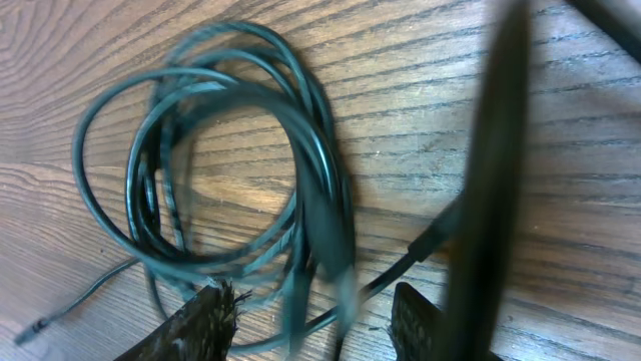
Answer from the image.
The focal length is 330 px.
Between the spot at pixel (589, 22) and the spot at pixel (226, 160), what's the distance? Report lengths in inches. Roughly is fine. It comes to 6 in.
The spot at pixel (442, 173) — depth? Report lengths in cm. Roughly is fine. That's 11 cm.
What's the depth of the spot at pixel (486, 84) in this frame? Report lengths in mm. Roughly 99 mm from the viewpoint.
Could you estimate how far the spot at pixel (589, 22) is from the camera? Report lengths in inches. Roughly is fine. The depth is 3 in.
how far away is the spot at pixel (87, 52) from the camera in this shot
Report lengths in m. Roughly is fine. The camera is 0.21 m from the spot at pixel (87, 52).
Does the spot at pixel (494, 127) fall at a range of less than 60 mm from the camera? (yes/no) No.
